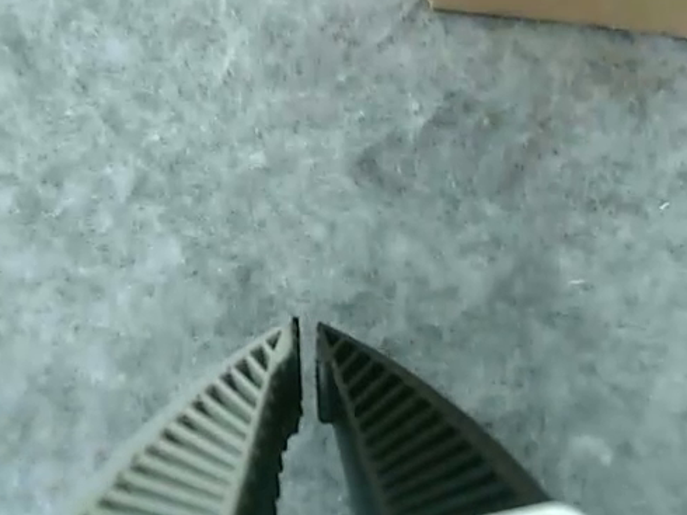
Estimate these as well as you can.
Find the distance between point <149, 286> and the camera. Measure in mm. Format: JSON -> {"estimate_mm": 178}
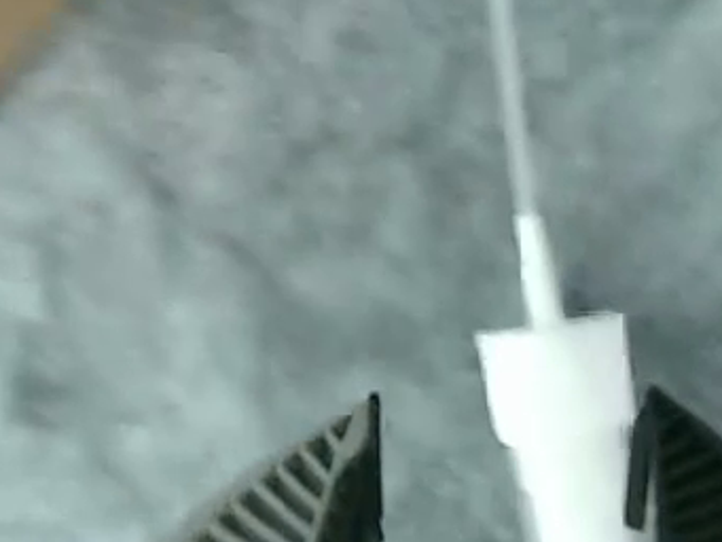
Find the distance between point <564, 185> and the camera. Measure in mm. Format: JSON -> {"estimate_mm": 162}
